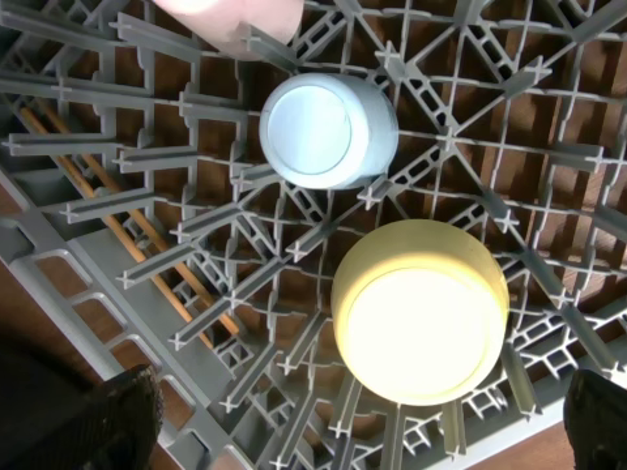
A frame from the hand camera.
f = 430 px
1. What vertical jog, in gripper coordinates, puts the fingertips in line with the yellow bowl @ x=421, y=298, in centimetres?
down by 6
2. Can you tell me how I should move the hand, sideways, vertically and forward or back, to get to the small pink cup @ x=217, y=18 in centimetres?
left by 8, up by 8, forward by 18
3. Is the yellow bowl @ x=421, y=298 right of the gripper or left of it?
right
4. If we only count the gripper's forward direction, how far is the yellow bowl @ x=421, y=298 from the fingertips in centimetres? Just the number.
13
